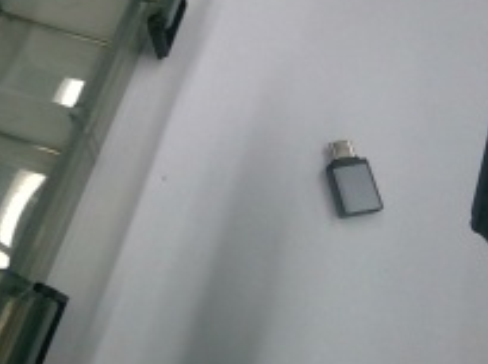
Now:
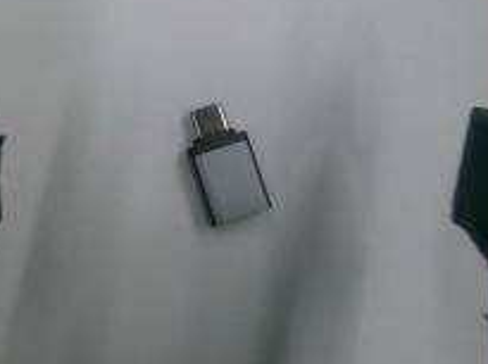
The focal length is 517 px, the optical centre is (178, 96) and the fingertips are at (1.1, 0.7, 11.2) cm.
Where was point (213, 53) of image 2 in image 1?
[344, 110]
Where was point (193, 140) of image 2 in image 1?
[331, 160]
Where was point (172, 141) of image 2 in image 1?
[317, 161]
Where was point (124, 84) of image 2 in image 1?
[287, 123]
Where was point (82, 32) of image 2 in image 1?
[261, 90]
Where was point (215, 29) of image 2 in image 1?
[346, 96]
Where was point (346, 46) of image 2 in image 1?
[434, 115]
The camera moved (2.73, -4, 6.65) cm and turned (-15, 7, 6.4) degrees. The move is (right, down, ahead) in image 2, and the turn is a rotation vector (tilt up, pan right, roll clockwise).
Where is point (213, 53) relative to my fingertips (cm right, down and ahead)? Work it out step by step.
Same point in image 1: (344, 110)
Lens distortion: small
Corrected for the turn = (344, 110) rotated by (15, -7, -6.4) degrees = (273, -41)
Disparity in y = -41 - 53 = -94 px
Pixels from centre = -41 - 96 = -137 px
Depth = (focal length * move down - pixels from centre * move ahead) / disparity = (517 * (-4) - (-137) * 6.65) / (-94) = (-2068 - (-911.05)) / (-94) = -1156.95 / (-94) = 12.3 cm
Right of the camera = (x - centre x) * depth / focal length = (213 - 178) * 12.3 / 517 = 0.8 cm
Down from the camera = (y - centre y) * depth / focal length = (53 - 96) * 12.3 / 517 = -1.0 cm
From the fingertips = (right, down, depth) - fingertips = (0.8, -1.0, 12.3) - (1.1, 0.7, 11.2) = (-0.3, -1.7, 1.1) cm
Between the fingers? no
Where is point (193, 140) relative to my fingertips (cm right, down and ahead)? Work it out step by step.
Same point in image 1: (331, 160)
Lens distortion: small
Corrected for the turn = (331, 160) rotated by (15, -7, -6.4) degrees = (263, 10)
Disparity in y = 10 - 140 = -130 px
Pixels from centre = 10 - 96 = -86 px
Depth = (focal length * move down - pixels from centre * move ahead) / disparity = (517 * (-4) - (-86) * 6.65) / (-130) = (-2068 - (-571.9)) / (-130) = -1496.1 / (-130) = 11.5 cm
Right of the camera = (x - centre x) * depth / focal length = (193 - 178) * 11.5 / 517 = 0.3 cm
Down from the camera = (y - centre y) * depth / focal length = (140 - 96) * 11.5 / 517 = 1.0 cm
From the fingertips = (right, down, depth) - fingertips = (0.3, 1.0, 11.5) - (1.1, 0.7, 11.2) = (-0.8, 0.3, 0.3) cm
Between the fingers? yes
